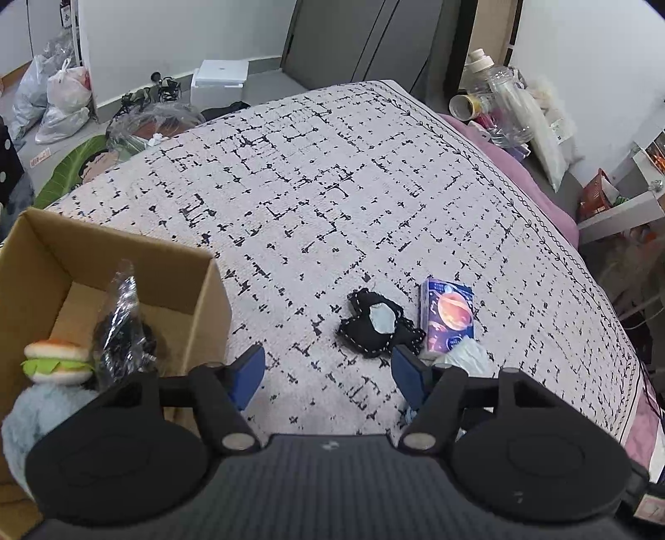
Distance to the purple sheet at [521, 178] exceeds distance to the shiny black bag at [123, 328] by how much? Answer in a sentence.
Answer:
The additional distance from the camera to the purple sheet at [521, 178], beyond the shiny black bag at [123, 328], is 33.3 cm.
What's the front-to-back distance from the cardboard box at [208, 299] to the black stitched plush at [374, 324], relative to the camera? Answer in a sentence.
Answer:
From the viewpoint, the black stitched plush at [374, 324] is farther than the cardboard box at [208, 299] by approximately 9.3 cm.
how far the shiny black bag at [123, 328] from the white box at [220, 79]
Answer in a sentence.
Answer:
The vector from the shiny black bag at [123, 328] to the white box at [220, 79] has a length of 108.7 cm.
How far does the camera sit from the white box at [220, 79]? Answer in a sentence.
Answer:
Looking through the camera, the white box at [220, 79] is about 89.7 cm away.
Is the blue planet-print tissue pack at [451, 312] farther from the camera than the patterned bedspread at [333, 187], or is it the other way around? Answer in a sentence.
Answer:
Of the blue planet-print tissue pack at [451, 312] and the patterned bedspread at [333, 187], the more remote from the camera is the patterned bedspread.
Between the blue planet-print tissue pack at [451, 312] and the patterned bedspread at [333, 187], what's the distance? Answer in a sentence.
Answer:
In the real scene, the blue planet-print tissue pack at [451, 312] and the patterned bedspread at [333, 187] are separated by 17.3 cm, point to point.
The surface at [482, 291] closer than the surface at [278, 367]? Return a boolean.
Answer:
False
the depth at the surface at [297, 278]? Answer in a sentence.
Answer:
From the lens, the surface at [297, 278] is about 25.8 cm away.
